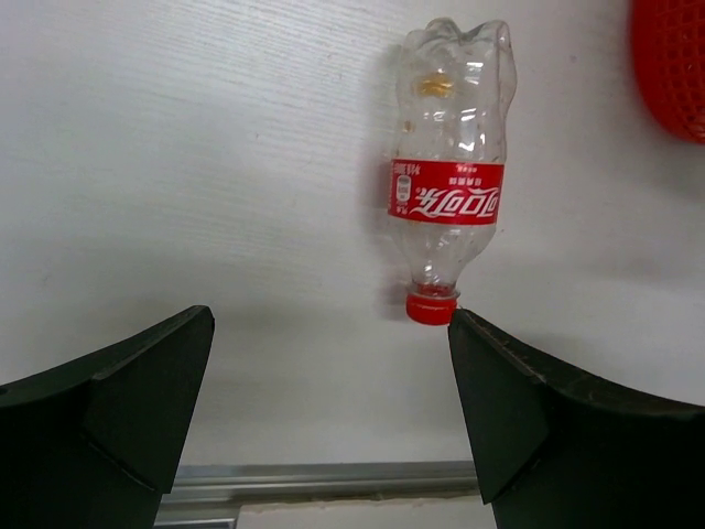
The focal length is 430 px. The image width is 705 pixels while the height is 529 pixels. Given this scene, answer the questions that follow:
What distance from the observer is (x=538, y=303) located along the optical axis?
32.1 cm

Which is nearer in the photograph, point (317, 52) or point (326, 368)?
point (317, 52)

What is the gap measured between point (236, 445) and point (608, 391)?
9.94 inches

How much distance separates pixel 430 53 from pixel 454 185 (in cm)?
6.5

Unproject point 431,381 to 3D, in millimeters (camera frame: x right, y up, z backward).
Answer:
(63, -81, -311)

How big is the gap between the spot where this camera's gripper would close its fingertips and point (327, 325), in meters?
0.127

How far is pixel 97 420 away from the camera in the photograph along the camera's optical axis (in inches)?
3.28

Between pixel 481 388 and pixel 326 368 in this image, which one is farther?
pixel 326 368

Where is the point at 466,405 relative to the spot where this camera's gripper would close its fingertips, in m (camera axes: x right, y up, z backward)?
(0.042, -0.024, 0.021)

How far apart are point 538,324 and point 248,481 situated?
238 millimetres

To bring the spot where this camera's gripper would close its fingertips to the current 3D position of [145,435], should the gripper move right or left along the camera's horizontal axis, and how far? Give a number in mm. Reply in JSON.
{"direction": "left", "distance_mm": 42}

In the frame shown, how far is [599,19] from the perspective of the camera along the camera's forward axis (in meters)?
0.270

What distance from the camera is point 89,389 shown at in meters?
0.081

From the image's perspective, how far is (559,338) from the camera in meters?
0.337

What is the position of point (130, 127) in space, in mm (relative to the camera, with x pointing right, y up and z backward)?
(-106, 70, -214)

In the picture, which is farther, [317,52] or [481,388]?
[317,52]

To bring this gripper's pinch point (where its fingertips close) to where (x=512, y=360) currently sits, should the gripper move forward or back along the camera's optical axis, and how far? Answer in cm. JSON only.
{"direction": "back", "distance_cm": 5.5}

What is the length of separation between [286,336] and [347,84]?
15.2 cm

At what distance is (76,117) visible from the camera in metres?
0.206

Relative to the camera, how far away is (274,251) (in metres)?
0.252

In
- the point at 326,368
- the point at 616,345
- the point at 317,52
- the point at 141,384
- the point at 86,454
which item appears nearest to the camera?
the point at 86,454

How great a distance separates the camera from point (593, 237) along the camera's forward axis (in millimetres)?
318

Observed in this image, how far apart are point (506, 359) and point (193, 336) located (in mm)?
91

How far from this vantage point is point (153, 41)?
206 mm

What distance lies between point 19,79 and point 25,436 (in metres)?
0.199

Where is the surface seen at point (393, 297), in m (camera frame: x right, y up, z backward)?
(0.032, -0.018, -0.283)

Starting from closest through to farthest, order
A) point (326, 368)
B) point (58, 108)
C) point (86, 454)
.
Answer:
1. point (86, 454)
2. point (58, 108)
3. point (326, 368)
